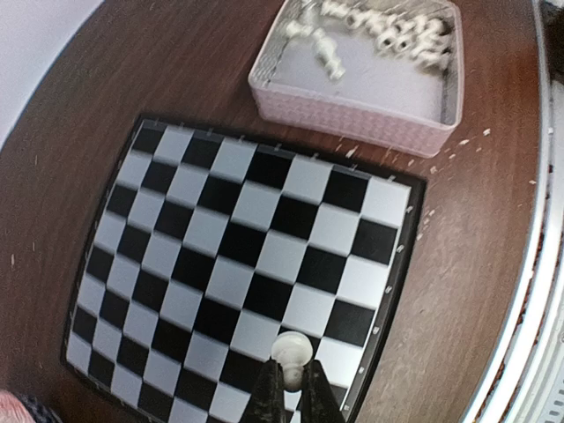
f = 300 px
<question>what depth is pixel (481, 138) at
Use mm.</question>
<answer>237 mm.</answer>
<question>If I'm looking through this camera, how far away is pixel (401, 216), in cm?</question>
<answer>21.5 cm.</answer>
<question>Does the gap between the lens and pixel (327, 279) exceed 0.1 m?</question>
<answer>Yes.</answer>
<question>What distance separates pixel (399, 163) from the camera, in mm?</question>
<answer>241 mm.</answer>
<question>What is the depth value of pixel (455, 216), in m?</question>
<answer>0.226 m.</answer>
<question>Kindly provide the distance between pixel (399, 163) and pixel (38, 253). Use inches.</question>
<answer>16.0 in.</answer>
